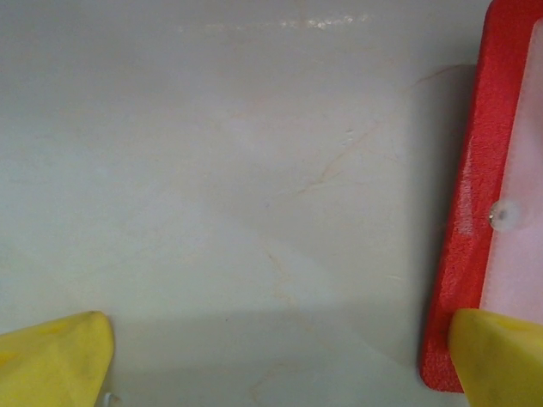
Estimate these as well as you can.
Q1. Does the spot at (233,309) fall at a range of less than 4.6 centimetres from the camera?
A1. no

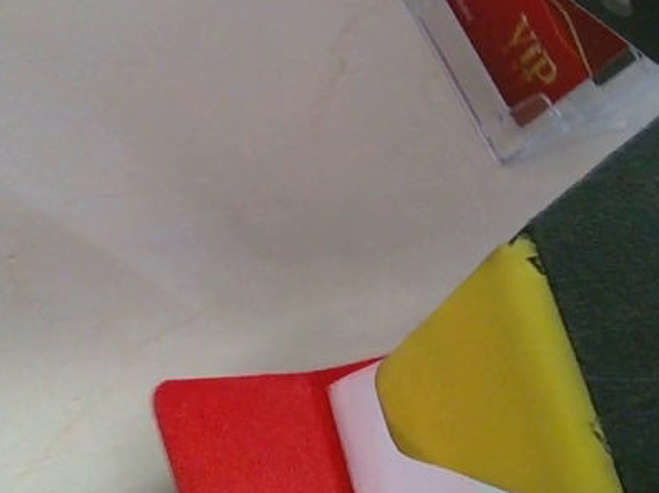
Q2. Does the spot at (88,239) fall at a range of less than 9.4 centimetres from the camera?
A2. no

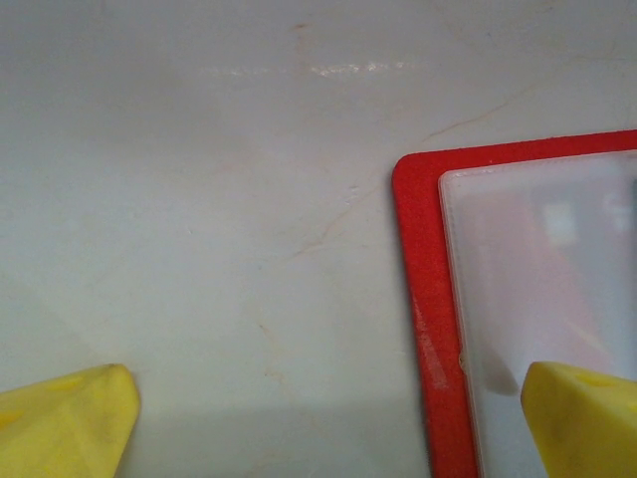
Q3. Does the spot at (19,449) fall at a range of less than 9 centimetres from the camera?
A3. yes

